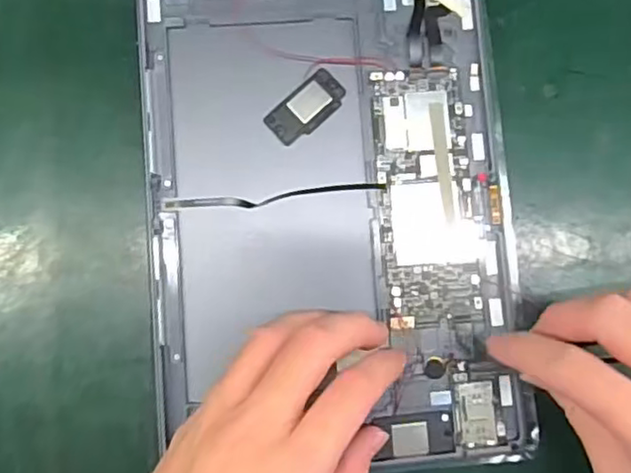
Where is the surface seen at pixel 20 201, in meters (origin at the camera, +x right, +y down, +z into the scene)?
(-0.148, -0.018, 0.324)

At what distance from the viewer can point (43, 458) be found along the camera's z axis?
313 millimetres

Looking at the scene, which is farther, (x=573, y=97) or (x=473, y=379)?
(x=573, y=97)

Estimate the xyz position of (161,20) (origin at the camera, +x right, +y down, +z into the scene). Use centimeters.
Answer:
(-7.5, -10.4, 30.4)

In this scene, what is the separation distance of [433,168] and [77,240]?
0.180 meters

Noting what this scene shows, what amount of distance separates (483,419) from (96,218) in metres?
0.212

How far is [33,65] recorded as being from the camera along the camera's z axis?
1.060 ft

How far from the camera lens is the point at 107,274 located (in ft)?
1.050

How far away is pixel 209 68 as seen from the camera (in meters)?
0.304

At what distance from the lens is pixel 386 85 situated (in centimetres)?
30.4

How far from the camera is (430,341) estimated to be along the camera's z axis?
0.300 meters

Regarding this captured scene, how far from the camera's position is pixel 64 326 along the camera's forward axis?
0.320m

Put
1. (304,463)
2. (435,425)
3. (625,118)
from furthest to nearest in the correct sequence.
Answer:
(625,118), (435,425), (304,463)

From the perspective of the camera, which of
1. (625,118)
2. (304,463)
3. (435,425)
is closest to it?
(304,463)

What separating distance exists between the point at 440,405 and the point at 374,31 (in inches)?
7.21

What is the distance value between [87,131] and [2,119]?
0.043 meters

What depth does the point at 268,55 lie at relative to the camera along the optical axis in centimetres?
30.6

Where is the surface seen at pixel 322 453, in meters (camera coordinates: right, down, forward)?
(0.003, 0.080, 0.239)

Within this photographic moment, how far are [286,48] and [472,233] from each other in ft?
0.420

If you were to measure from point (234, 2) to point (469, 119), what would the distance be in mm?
130

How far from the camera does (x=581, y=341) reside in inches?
9.91

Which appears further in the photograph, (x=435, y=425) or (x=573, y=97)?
(x=573, y=97)

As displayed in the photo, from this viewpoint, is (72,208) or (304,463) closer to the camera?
(304,463)
